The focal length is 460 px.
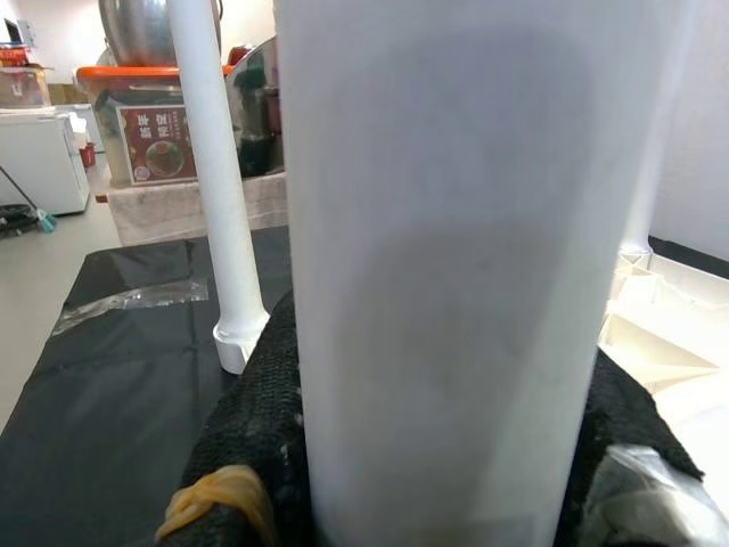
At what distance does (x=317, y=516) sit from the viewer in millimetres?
64

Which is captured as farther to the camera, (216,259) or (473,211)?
(216,259)

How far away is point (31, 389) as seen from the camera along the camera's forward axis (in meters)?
0.426

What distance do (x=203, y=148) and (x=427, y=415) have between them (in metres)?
0.331

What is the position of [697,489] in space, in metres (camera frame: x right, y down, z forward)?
(0.043, 0.029, 0.060)

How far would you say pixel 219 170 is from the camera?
1.168 feet

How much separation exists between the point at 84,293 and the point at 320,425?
2.161ft

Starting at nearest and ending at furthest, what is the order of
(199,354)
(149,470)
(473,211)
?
(473,211), (149,470), (199,354)

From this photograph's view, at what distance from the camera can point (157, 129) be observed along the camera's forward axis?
119.7 cm

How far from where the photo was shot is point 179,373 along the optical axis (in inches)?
17.33

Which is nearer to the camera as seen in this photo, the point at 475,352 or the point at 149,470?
the point at 475,352

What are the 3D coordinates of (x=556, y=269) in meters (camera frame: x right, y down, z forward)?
(0.023, 0.000, 0.057)

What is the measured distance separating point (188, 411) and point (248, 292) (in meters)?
0.114

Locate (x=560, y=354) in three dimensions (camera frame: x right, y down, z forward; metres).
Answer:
(0.026, 0.012, 0.063)

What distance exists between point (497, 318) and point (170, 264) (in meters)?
0.705

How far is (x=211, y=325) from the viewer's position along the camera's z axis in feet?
1.699

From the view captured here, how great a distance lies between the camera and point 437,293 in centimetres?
5.8

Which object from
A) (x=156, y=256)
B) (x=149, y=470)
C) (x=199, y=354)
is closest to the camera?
(x=149, y=470)

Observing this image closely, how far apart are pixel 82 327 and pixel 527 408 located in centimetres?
57.8

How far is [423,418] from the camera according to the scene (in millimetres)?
63

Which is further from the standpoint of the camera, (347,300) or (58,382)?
(58,382)

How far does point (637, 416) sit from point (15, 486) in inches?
16.26

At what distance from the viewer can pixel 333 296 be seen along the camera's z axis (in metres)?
0.064
